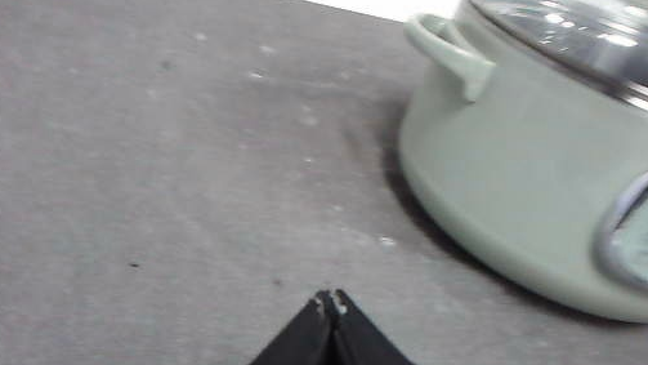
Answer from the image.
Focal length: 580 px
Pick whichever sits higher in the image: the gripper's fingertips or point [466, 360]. The gripper's fingertips are higher in the image.
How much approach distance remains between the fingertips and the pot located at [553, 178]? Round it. Looks like 18 centimeters.
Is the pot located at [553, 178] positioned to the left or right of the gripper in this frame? Right.
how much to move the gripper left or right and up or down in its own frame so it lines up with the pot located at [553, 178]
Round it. The gripper should go 12 centimeters to the right and 3 centimeters down.
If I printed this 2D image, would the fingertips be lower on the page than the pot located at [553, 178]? Yes.
